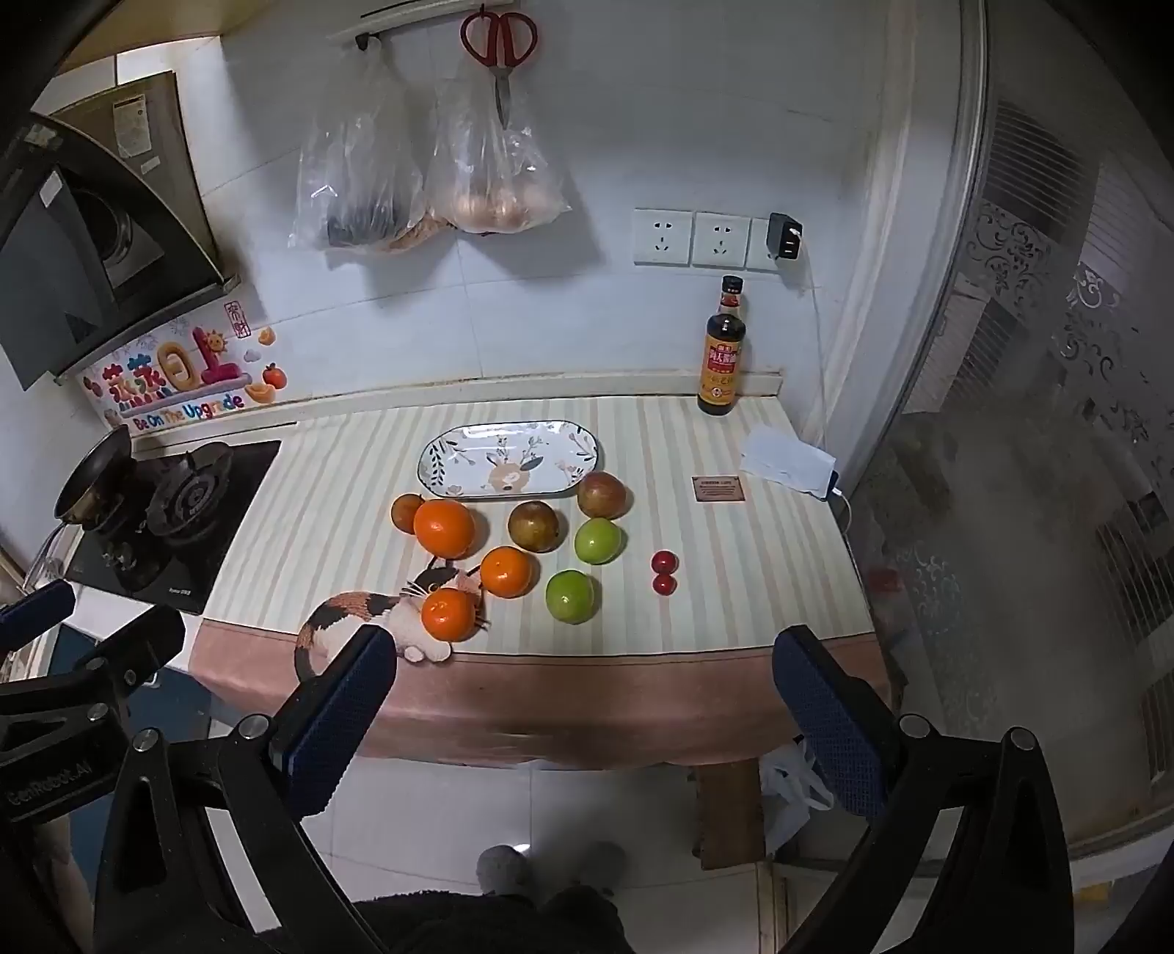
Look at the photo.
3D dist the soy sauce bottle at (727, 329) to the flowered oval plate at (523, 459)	371 millimetres.
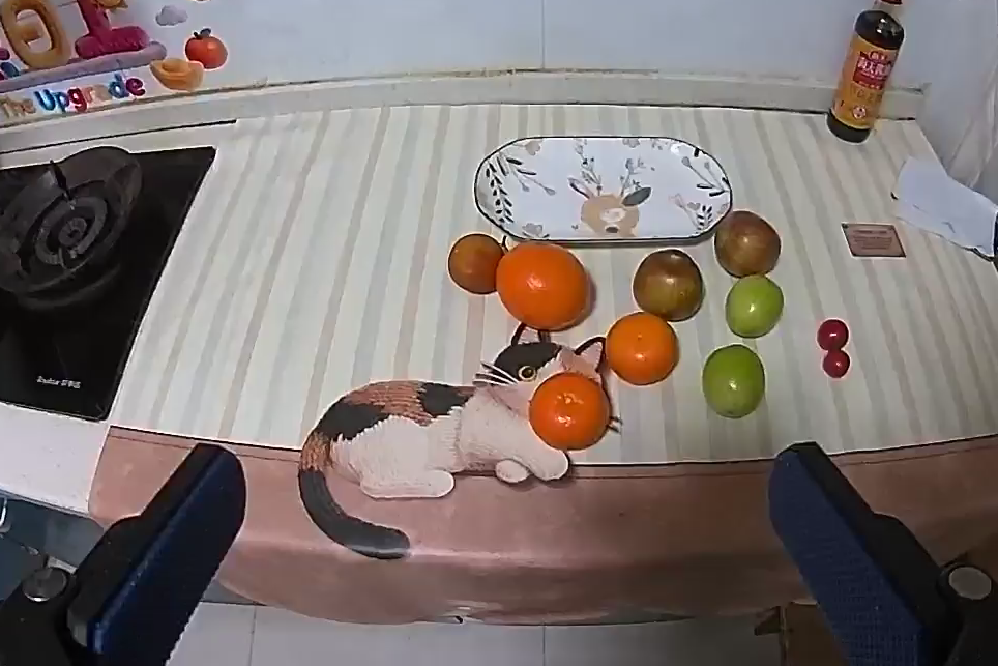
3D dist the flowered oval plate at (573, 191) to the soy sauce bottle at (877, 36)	410 millimetres.
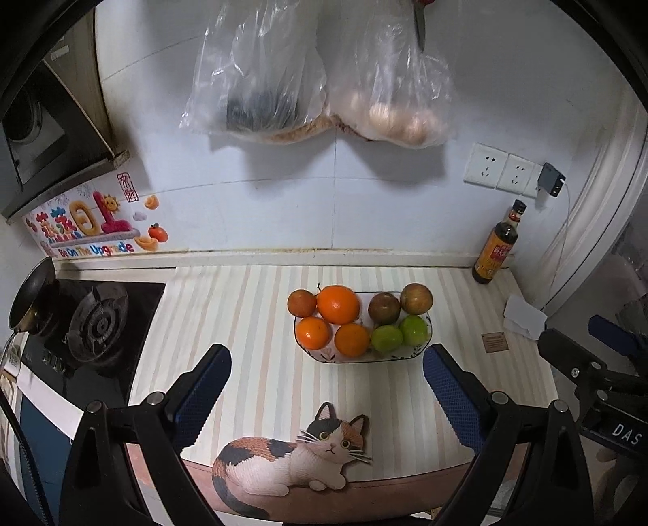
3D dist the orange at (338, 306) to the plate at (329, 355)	93 millimetres.
